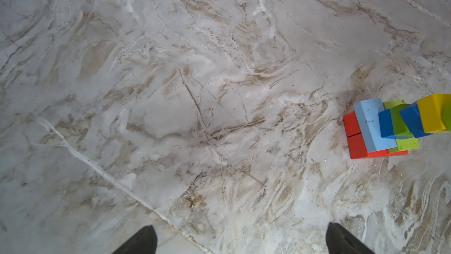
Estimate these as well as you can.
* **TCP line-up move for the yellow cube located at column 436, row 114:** right: 17.4 centimetres, then up: 3.6 centimetres
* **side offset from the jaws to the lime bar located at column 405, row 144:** right: 20.0 centimetres
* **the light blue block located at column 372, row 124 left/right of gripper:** right
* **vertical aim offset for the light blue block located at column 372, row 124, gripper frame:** up: 0.6 centimetres
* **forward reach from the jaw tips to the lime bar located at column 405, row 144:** 12.1 centimetres
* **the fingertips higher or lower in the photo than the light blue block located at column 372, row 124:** lower
